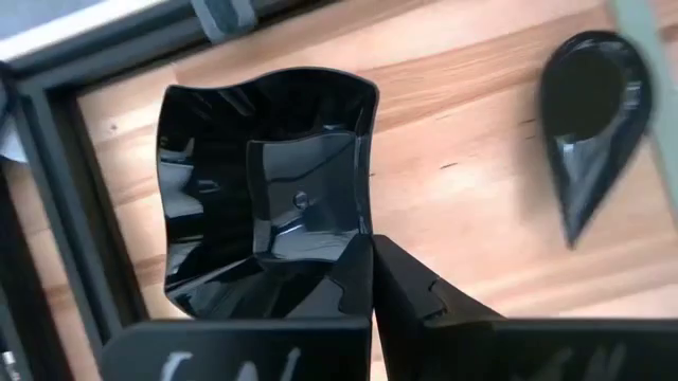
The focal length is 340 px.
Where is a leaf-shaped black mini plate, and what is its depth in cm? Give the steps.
Position in the image: (596, 86)
Endpoints: (545, 145), (646, 125)
Span in the image = sqrt((646 - 545)^2 + (145 - 125)^2) = 103 px
True span ≈ 4.1 cm
Distance = focal length * true span / span in the image = 340 * 4.1 / 103 = 13.5 cm
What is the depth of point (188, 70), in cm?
17.3
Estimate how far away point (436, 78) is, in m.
0.164
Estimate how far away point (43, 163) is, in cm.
16.2
